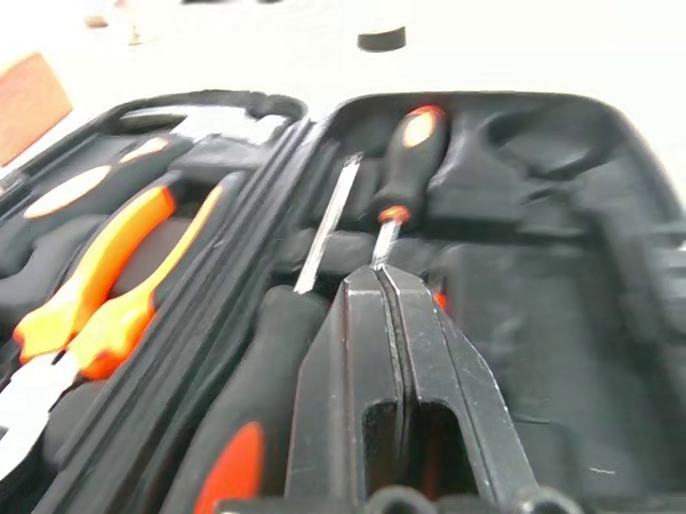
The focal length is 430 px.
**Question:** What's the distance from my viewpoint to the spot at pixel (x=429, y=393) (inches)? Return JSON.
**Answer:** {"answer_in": 2.4}

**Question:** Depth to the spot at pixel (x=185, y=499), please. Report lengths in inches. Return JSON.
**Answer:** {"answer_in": 3.6}

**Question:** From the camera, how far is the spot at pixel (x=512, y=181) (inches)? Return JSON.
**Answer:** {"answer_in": 6.6}

